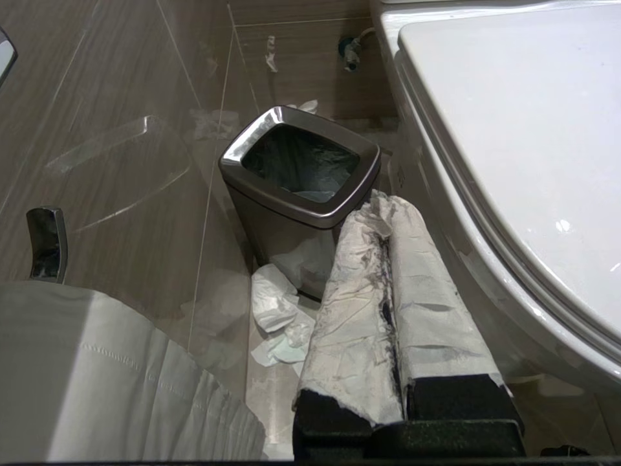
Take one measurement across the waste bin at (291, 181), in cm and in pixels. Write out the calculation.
Real size ≈ 29.2 cm
Edge pixels: (256, 257), (322, 118)
Apparent size = √((322 - 256)² + (257 - 118)²) = 154 px
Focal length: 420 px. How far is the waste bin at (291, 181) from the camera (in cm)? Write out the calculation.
Distance from the camera = focal length · real size / apparent size = 420 · 29.2 / 154 = 79.6 cm
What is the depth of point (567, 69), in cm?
50.2
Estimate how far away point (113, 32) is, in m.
0.38
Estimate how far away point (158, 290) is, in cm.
42.0
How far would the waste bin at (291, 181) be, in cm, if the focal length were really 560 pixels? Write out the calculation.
Distance from the camera = focal length · real size / apparent size = 560 · 29.2 / 154 = 106.2 cm
